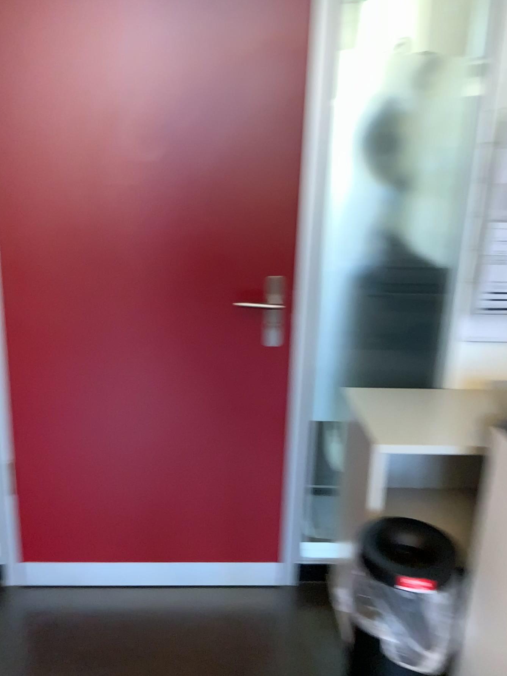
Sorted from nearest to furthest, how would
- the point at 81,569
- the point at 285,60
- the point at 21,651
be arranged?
the point at 285,60 < the point at 21,651 < the point at 81,569

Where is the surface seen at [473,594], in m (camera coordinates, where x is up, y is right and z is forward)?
(-0.58, 0.50, 1.39)

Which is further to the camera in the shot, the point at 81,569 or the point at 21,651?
the point at 81,569

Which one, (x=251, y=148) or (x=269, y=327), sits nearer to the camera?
(x=251, y=148)

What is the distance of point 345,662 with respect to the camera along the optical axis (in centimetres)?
189

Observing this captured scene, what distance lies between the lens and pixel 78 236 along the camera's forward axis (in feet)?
6.05

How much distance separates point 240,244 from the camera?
186cm

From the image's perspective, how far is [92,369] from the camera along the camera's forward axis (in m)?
1.97

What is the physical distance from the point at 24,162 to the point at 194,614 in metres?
1.54

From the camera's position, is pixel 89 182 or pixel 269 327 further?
pixel 269 327

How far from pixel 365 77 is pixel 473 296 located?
76cm

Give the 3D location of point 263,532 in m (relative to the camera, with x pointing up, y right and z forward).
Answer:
(-0.69, 0.03, 2.16)

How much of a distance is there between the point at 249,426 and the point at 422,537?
653mm

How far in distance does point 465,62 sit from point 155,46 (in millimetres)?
930

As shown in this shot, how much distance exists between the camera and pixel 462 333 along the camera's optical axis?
2.01 meters

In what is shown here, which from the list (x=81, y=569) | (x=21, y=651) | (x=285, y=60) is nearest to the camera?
(x=285, y=60)

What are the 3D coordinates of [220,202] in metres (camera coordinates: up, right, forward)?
(0.41, -0.10, 1.82)

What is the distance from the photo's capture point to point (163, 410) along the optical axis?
6.60 feet

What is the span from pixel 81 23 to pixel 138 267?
0.69m

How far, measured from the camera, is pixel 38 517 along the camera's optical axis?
212 centimetres

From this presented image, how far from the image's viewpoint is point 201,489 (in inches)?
82.8

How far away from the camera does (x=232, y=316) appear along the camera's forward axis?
1.92 meters

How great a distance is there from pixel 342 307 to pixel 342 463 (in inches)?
25.4
